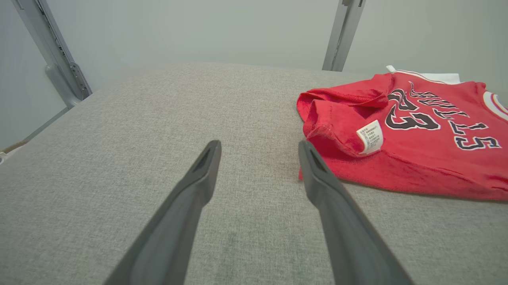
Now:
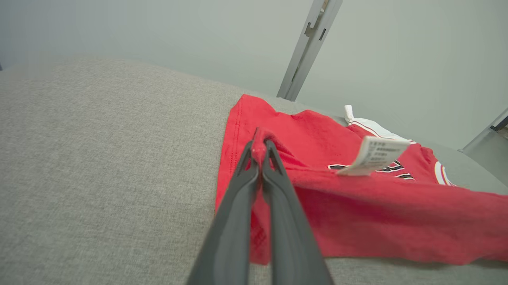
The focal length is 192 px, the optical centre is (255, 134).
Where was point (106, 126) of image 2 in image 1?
[194, 107]
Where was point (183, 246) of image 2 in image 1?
[273, 179]
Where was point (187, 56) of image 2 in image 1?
[231, 51]
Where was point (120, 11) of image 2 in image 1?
[172, 24]
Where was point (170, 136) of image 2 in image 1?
[242, 109]
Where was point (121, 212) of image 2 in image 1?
[224, 159]
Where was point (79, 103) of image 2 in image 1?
[170, 95]
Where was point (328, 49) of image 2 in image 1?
[370, 13]
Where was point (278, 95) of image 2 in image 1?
[322, 71]
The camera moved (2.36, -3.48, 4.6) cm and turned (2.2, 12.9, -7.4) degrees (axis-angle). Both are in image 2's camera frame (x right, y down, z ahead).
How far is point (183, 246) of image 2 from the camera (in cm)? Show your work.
Match in image 1: (273, 179)
Lens distortion: small
With the camera's turn undone = (273, 179) rotated by (-2.2, -12.9, 7.4) degrees = (223, 186)
Parallax in y = 186 - 246 = -60 px
Pixels from centre = 186 - 134 = 52 px
Depth = (focal length × move down - pixels from centre × move ahead) / parallax = (192 × (-3.48) - 52 × 4.6) / (-60) = (-668.16 - 239.2) / (-60) = -907.36 / (-60) = 15.1 cm
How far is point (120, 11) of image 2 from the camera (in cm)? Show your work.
Match in image 1: (172, 24)
Lens distortion: too large to triangulate
Depth ≈ 54.3 cm
